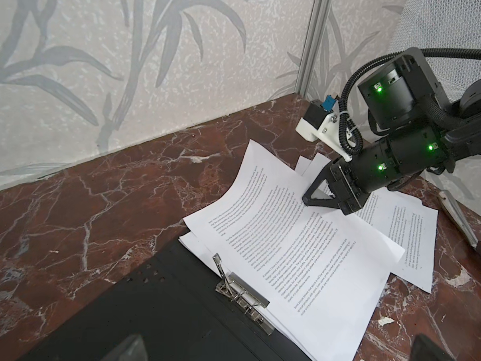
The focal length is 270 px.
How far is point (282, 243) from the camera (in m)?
0.47
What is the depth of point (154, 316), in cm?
35.3
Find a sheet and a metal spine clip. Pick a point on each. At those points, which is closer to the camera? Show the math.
Sheet: pixel (314, 260), depth: about 45.8 cm
Metal spine clip: pixel (232, 287), depth: about 39.3 cm
Comparison: 39.3 < 45.8
Answer: metal spine clip
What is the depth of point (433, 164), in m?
0.32
